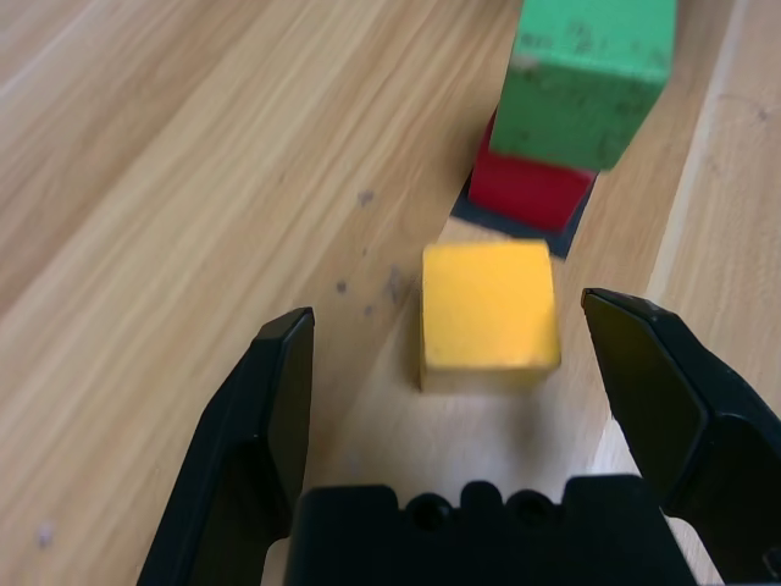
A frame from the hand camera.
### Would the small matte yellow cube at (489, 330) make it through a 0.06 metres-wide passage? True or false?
true

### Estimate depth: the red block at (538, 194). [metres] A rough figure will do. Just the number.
0.17

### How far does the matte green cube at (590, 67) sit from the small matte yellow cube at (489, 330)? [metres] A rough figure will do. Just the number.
0.07

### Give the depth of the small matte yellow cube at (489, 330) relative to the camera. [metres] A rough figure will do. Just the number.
0.13

